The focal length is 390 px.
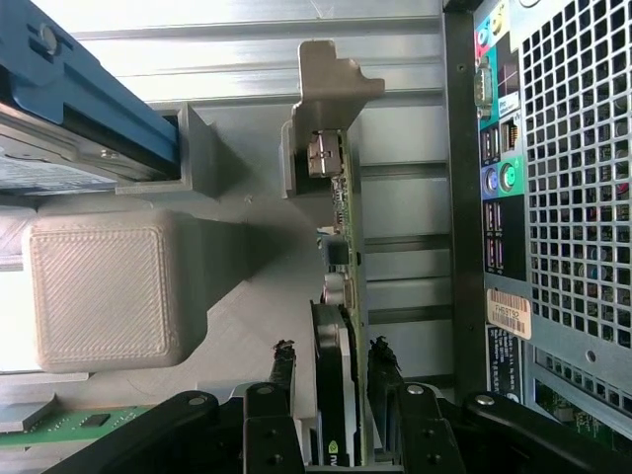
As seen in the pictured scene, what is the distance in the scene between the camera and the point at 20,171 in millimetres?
134

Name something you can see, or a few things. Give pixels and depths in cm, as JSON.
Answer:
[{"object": "grey holder", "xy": [190, 281], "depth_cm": 7.2}, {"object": "gpu", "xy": [340, 260], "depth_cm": 13.4}]

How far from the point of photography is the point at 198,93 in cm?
20.9

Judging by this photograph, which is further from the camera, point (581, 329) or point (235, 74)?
point (235, 74)

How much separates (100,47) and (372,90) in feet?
0.623

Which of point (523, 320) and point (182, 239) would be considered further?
point (523, 320)

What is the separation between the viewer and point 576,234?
0.132m

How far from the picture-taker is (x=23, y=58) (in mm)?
74

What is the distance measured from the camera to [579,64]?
0.126m

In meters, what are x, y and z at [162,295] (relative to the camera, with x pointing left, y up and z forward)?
(0.027, -0.009, 0.067)

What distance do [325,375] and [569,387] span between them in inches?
4.22

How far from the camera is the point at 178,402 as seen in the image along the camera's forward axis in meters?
0.096

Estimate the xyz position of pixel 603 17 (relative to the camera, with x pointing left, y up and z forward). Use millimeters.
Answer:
(-87, 67, 116)

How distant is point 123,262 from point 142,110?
0.285 ft

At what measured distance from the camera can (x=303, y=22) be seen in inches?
8.25

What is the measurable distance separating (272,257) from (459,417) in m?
0.133

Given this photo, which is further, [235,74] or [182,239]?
[235,74]

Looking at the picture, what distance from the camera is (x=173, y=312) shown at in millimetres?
68
